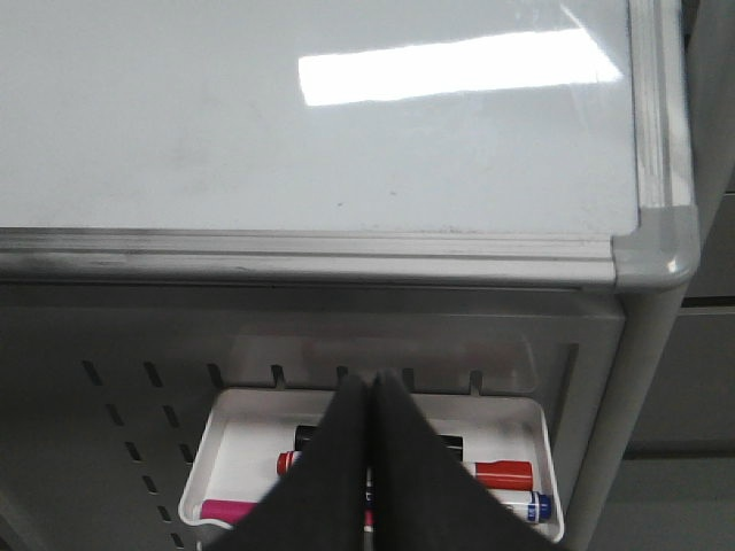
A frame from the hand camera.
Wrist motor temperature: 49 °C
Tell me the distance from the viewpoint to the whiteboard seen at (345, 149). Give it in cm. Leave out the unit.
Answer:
23.9
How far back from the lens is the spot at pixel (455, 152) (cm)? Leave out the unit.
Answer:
23.5
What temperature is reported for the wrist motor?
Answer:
49 °C
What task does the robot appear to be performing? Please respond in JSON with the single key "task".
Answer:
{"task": "reaching toward the marker-like objects in the tray, possibly to pick one up"}
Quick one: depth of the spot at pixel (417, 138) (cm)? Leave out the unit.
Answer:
23.7
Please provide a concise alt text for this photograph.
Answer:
A dark gripper reaches toward a white tray of marker-like objects below a framed whiteboard.
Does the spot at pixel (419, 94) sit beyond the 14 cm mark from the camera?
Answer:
Yes.
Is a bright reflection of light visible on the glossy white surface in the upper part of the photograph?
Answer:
Yes, a bright reflection is visible on the glossy white surface.
